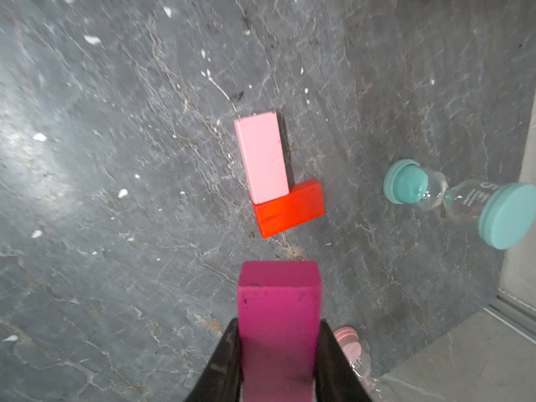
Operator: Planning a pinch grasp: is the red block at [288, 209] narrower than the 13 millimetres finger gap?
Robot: nope
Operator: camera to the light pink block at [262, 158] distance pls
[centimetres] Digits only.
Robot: 16.6
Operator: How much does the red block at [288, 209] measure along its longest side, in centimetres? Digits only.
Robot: 6.0
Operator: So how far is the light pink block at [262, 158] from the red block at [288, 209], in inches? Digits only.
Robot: 1.8
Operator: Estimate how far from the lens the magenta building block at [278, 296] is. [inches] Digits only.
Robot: 2.9
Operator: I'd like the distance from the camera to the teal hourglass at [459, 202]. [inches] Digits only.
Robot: 6.7
